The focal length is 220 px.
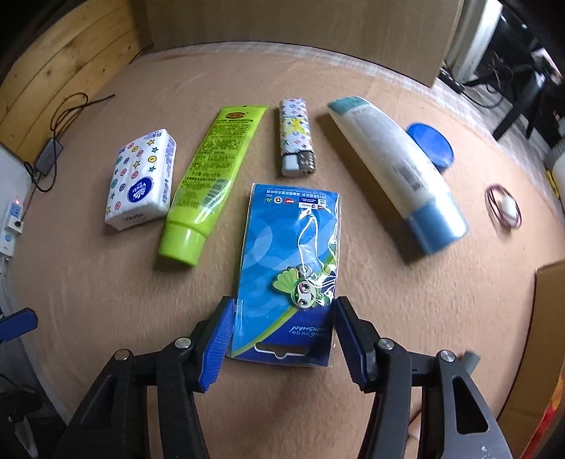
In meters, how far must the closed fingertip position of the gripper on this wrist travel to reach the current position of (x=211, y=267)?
0.053

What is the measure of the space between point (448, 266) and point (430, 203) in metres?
0.053

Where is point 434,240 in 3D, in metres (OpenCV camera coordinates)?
(0.092, -0.003, 0.110)

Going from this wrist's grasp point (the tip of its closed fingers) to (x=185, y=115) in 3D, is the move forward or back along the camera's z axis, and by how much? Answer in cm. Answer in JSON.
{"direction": "forward", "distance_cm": 5.1}

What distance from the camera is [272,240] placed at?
0.419 ft

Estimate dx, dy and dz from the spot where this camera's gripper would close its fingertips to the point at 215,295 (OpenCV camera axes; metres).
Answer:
(-0.044, -0.005, 0.001)

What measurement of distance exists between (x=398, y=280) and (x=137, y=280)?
0.605 ft

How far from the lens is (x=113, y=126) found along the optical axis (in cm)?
19.7

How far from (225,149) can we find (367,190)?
107mm

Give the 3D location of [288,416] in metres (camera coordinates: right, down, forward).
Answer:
(0.003, 0.107, 0.106)

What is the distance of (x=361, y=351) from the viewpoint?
0.075m

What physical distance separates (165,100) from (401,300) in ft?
1.039

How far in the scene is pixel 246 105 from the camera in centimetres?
17.5

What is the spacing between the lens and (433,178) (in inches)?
4.41

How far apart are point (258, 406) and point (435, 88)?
396 mm

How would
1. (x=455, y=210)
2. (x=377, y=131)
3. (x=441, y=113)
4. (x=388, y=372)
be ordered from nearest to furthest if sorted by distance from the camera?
1. (x=388, y=372)
2. (x=455, y=210)
3. (x=377, y=131)
4. (x=441, y=113)

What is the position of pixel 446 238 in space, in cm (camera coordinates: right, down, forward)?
(9.9, -0.4, 10.5)

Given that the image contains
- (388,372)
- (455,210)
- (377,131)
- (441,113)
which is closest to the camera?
(388,372)

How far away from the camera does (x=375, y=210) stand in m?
0.139

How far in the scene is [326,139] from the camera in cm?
15.8

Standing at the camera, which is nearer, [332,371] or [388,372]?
[388,372]

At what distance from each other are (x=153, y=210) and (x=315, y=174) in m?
0.118

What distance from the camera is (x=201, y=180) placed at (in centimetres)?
13.9

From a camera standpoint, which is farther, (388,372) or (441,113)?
(441,113)

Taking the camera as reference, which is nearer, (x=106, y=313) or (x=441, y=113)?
(x=106, y=313)

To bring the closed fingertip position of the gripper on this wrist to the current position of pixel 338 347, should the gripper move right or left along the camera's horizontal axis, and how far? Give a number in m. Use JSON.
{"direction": "right", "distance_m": 0.031}

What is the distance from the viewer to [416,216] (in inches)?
4.54
